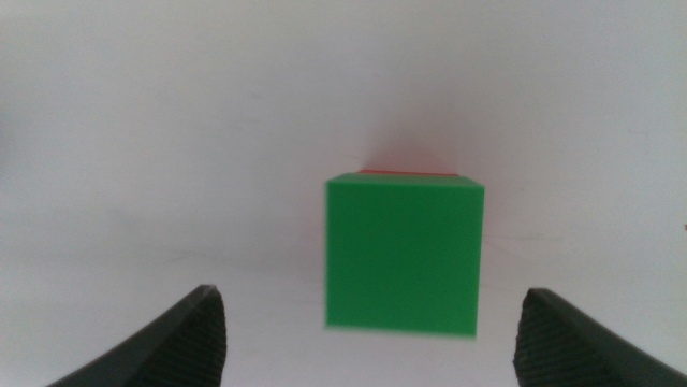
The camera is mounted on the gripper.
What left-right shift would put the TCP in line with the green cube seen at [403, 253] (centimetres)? 1.2 centimetres right
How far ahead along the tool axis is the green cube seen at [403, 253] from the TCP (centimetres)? 2.7 centimetres
